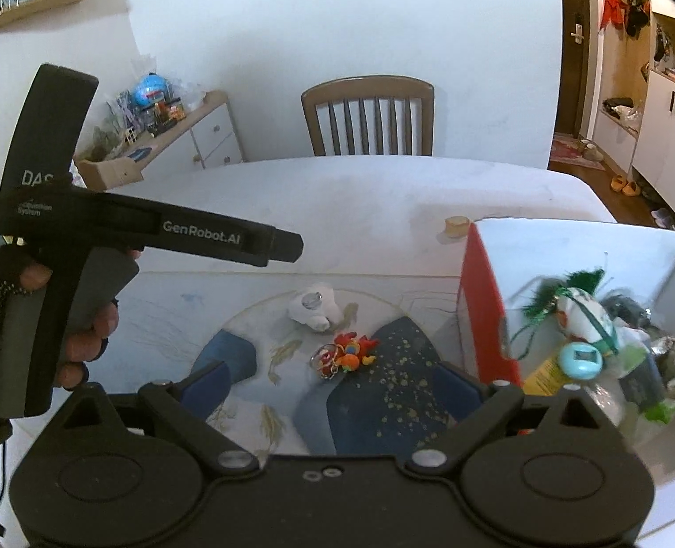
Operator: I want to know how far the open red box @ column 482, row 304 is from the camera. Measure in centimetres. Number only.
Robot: 21.8
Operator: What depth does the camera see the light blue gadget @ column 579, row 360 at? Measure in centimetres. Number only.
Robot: 19.6
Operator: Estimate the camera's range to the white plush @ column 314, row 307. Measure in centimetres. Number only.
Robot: 31.0
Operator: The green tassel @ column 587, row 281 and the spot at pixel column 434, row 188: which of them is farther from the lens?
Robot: spot at pixel column 434, row 188
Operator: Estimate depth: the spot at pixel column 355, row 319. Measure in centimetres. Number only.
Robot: 32.6
